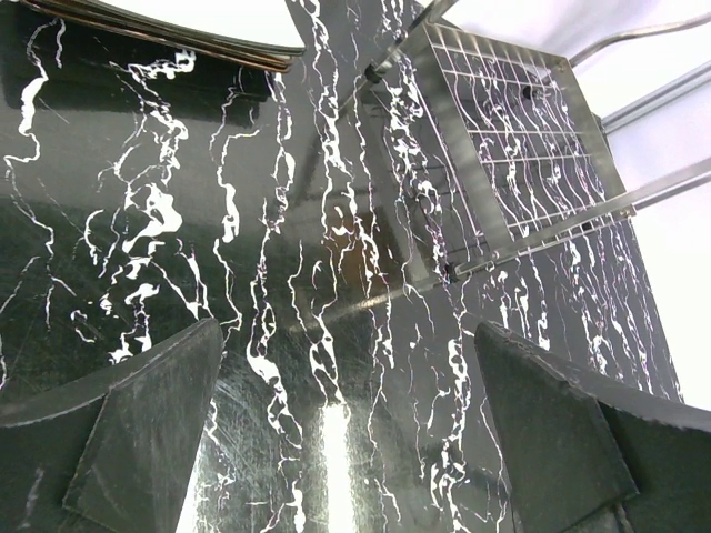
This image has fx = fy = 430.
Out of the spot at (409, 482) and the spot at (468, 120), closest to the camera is the spot at (409, 482).
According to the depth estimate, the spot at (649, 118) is 0.883 metres from the camera.
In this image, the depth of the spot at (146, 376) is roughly 0.092 metres.
